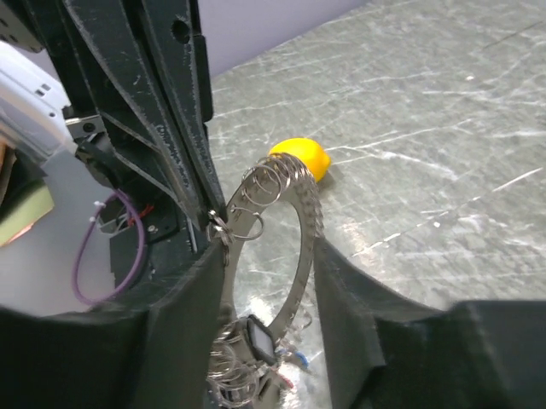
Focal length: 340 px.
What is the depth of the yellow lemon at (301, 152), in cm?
45.8
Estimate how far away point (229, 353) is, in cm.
16.9
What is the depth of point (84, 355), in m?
0.05
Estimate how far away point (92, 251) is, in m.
0.52
